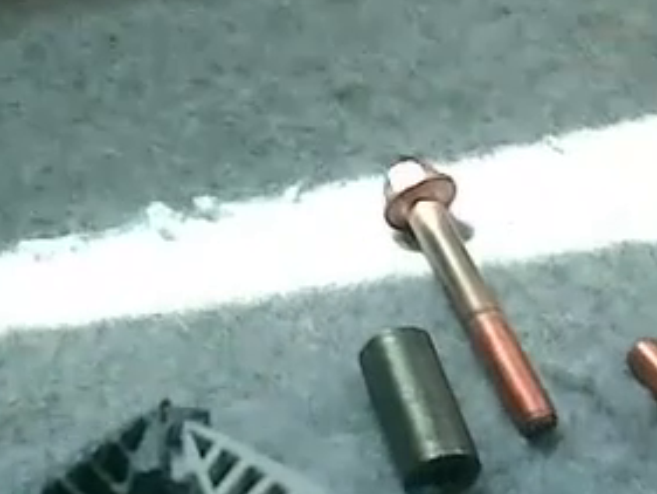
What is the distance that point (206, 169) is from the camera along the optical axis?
0.29 m

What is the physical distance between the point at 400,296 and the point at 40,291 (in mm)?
92

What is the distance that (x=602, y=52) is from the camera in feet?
1.07

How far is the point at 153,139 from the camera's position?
302 millimetres

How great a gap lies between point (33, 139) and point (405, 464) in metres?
0.15

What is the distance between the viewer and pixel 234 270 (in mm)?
271

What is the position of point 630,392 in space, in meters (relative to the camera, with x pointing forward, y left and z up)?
(0.249, -0.068, -0.033)

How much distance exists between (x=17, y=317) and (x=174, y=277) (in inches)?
1.61

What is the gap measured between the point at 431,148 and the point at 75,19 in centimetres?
12.5

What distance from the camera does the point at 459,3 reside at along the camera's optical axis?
342mm

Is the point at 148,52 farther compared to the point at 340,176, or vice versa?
the point at 148,52

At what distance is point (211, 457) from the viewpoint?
0.394 ft

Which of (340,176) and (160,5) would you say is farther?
(160,5)

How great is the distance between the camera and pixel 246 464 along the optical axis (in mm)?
117

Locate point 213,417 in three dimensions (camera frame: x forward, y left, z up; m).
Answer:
(0.242, 0.026, -0.039)

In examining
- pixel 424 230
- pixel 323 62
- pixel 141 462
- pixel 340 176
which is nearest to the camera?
pixel 141 462

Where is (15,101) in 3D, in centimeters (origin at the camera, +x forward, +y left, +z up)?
(31.2, 9.4, 4.4)

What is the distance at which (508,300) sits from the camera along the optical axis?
266mm

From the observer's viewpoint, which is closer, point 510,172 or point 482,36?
point 510,172

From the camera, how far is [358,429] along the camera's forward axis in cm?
24.1

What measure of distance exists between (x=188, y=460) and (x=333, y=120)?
7.75 inches

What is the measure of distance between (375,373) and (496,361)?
29 millimetres

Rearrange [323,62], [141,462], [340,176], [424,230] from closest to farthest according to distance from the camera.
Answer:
[141,462], [424,230], [340,176], [323,62]
